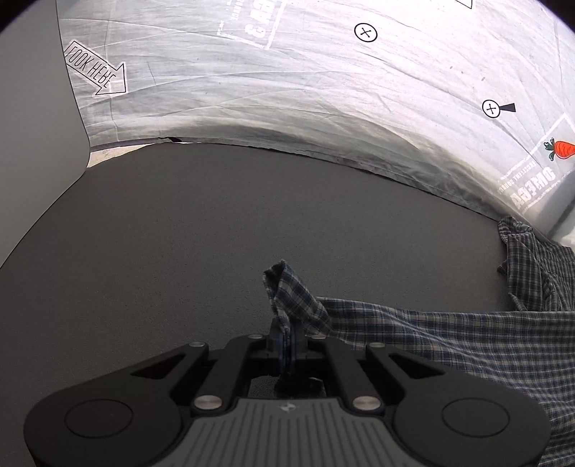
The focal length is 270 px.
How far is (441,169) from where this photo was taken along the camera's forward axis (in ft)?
1.067

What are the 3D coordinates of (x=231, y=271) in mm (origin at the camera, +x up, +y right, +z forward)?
(-8, -45, 216)

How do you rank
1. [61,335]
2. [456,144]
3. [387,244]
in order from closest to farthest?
[61,335], [387,244], [456,144]

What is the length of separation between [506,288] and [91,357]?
16.08 inches

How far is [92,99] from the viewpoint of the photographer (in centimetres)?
27.4

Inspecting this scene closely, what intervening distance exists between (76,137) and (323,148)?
0.370m

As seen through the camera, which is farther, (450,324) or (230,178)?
(230,178)

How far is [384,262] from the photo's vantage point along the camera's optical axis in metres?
0.237

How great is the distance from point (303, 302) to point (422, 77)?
12.40 inches

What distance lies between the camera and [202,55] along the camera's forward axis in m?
0.286

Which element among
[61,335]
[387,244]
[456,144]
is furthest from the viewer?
[456,144]

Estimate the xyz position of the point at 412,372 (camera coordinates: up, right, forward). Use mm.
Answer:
(-37, 43, 79)

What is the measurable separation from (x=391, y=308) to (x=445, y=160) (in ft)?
0.886

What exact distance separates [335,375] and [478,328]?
0.617 feet

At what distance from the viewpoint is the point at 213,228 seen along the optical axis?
246mm

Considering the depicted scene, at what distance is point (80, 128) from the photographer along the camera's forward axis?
27.3 cm

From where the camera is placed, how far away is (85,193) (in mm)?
274

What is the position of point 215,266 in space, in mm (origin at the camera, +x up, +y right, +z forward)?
(-4, -59, 218)

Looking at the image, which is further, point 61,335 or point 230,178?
point 230,178

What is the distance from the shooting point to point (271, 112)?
0.347m

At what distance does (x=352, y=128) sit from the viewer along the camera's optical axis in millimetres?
335

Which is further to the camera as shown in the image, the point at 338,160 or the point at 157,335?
the point at 338,160

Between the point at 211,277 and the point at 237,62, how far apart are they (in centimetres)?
30.6
